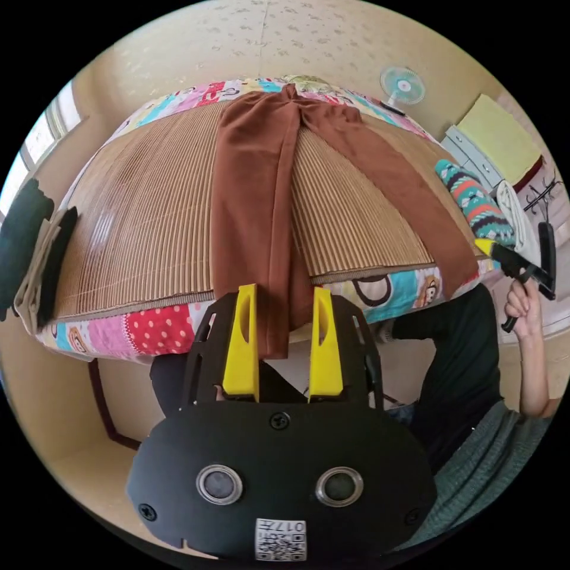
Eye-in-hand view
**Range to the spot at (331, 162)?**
35.4 cm, roughly.

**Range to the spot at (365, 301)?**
26.0 cm, roughly.

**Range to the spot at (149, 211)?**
26.3 cm, roughly.

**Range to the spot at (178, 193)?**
27.6 cm, roughly.

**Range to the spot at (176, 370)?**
23.2 cm, roughly.

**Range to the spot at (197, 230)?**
25.4 cm, roughly.

